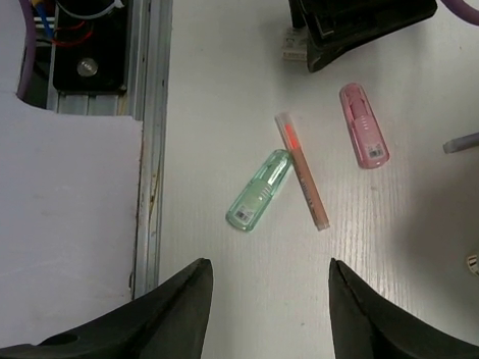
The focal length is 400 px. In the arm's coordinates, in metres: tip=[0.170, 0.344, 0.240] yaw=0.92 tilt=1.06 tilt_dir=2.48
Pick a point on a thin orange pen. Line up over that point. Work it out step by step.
Thin orange pen: pixel (302, 173)
Where the gripper would land: (274, 282)
Gap right in the image ≈ 0.024 m
Gap up in the image ≈ 0.102 m
Image right, in the arm's axes = (cos(yaw), sin(yaw)) = (cos(0.92), sin(0.92)) = (0.606, 0.796)
Image up, in the arm's axes = (-sin(yaw), cos(yaw)) = (-0.796, 0.606)
Move = gap right × image right + gap up × image up = 0.024 × (0.606, 0.796) + 0.102 × (-0.796, 0.606) = (-0.067, 0.081) m
Target = tip + move = (0.170, 0.344) + (-0.067, 0.081) = (0.103, 0.425) m
Distance to move = √((-0.067)² + 0.081²) = 0.105 m
Lined up to begin with (within 0.02 m)? 0.105 ≥ 0.02, so no
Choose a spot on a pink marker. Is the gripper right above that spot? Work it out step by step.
Pink marker: pixel (365, 125)
Where the gripper would land: (274, 282)
Gap right in the image ≈ 0.085 m
Gap up in the image ≈ 0.148 m
Image right, in the arm's axes = (cos(yaw), sin(yaw)) = (cos(0.92), sin(0.92)) = (0.606, 0.796)
Image up, in the arm's axes = (-sin(yaw), cos(yaw)) = (-0.796, 0.606)
Move = gap right × image right + gap up × image up = 0.085 × (0.606, 0.796) + 0.148 × (-0.796, 0.606) = (-0.066, 0.157) m
Target = tip + move = (0.170, 0.344) + (-0.066, 0.157) = (0.104, 0.501) m
Distance to move = √((-0.066)² + 0.157²) = 0.170 m
Lined up (within 0.02 m)? 0.170 ≥ 0.02, so no
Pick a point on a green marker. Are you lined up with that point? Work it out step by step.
Green marker: pixel (260, 190)
Where the gripper would land: (274, 282)
Gap right in the image ≈ -0.014 m
Gap up in the image ≈ 0.086 m
Image right, in the arm's axes = (cos(yaw), sin(yaw)) = (cos(0.92), sin(0.92)) = (0.606, 0.796)
Image up, in the arm's axes = (-sin(yaw), cos(yaw)) = (-0.796, 0.606)
Move = gap right × image right + gap up × image up = -0.014 × (0.606, 0.796) + 0.086 × (-0.796, 0.606) = (-0.077, 0.041) m
Target = tip + move = (0.170, 0.344) + (-0.077, 0.041) = (0.093, 0.385) m
Distance to move = √((-0.077)² + 0.041²) = 0.087 m
Lined up (within 0.02 m)? 0.087 ≥ 0.02, so no
